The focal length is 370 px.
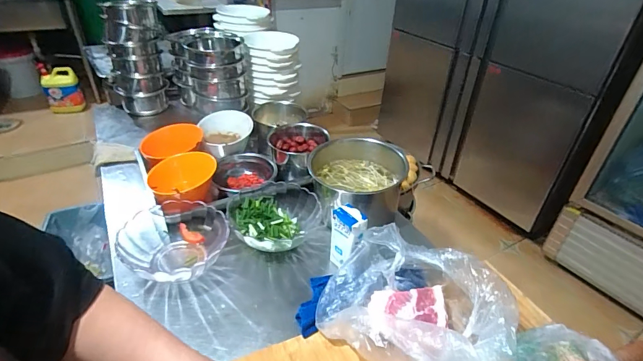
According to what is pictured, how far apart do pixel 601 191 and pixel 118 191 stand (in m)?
1.966

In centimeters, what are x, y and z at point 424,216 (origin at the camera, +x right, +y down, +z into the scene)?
(63.4, 22.3, 227.1)

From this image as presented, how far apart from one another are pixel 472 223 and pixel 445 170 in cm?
34.6

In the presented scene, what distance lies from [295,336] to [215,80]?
78.5 centimetres

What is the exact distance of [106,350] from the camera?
0.362 metres

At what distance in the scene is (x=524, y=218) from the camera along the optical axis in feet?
6.656

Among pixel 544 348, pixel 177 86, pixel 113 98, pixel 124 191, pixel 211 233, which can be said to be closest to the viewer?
pixel 544 348

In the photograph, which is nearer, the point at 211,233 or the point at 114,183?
the point at 211,233

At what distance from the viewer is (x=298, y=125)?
1.041 m

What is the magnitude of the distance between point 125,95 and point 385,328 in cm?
125.9

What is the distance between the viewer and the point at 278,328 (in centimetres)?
62.3

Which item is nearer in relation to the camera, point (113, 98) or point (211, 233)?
point (211, 233)

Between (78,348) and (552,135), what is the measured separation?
215.0 centimetres

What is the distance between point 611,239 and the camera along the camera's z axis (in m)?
1.670

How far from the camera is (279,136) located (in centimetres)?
104.9

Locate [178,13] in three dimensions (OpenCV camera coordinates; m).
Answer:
(-0.977, -1.140, 2.538)

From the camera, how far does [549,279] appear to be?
74.17 inches

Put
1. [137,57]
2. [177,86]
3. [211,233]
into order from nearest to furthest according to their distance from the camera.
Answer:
[211,233], [137,57], [177,86]

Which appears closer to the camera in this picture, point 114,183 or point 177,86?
point 114,183

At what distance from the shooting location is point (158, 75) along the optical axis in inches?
52.78

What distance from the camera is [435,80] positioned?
5.982ft

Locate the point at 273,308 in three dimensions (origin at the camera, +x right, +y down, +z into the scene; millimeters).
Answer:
(-86, 231, 667)

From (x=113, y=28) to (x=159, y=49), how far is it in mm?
151
